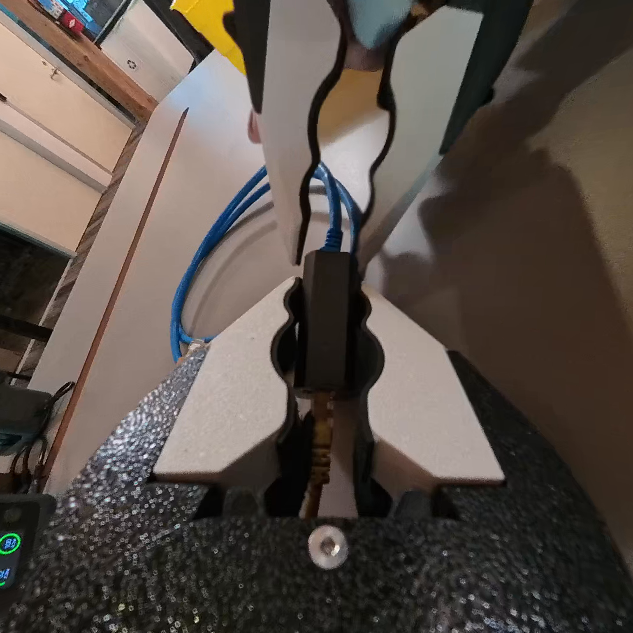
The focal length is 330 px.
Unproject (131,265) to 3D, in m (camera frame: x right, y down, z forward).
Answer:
(-0.218, -0.060, 0.399)

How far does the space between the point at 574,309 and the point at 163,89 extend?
4.945 meters

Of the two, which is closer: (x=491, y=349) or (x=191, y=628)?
(x=191, y=628)

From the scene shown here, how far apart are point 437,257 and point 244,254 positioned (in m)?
0.153

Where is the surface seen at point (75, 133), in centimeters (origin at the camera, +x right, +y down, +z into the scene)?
(-275.5, -210.7, 390.1)

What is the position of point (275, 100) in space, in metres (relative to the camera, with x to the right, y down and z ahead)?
(-0.015, -0.079, 0.122)

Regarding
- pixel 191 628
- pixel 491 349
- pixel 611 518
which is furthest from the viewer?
pixel 491 349

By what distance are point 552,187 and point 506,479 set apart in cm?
12.8

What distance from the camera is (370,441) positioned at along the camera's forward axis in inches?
2.75

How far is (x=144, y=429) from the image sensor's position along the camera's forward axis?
7.1cm

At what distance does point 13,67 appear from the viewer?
3.538 metres

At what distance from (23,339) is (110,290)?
3654 millimetres

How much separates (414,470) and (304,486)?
2.38 inches

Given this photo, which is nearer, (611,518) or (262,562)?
(262,562)

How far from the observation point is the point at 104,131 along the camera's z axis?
13.750 feet

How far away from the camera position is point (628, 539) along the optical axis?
0.085m

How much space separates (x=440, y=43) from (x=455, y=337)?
0.104 metres

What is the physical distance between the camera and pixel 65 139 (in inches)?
148.88

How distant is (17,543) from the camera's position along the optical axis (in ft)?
0.775

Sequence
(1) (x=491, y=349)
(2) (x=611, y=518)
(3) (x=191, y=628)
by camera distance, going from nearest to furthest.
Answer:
(3) (x=191, y=628), (2) (x=611, y=518), (1) (x=491, y=349)

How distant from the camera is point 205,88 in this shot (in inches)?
20.83

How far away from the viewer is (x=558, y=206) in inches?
5.14

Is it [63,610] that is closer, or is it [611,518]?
[63,610]
